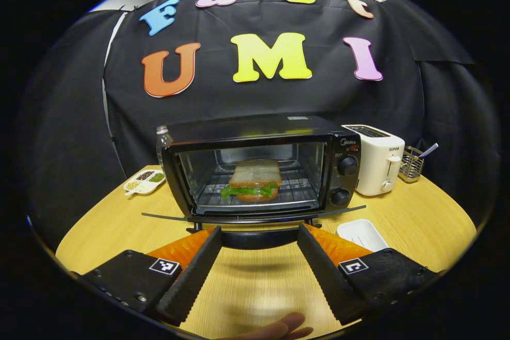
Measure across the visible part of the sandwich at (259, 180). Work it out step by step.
Physical size ≈ 9.7 cm
Opposite edges: (230, 180), (281, 180)
Size in the image = 281 - 230 = 51 px
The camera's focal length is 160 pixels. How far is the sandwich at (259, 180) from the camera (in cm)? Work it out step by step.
Depth = focal length · physical size / size in the image = 160 · 9.7 / 51 = 30.4 cm
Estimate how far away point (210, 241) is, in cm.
10.9
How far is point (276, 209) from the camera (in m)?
0.29
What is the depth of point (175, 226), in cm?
29.3
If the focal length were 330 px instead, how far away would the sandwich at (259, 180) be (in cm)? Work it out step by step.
Depth = focal length · physical size / size in the image = 330 · 9.7 / 51 = 62.8 cm
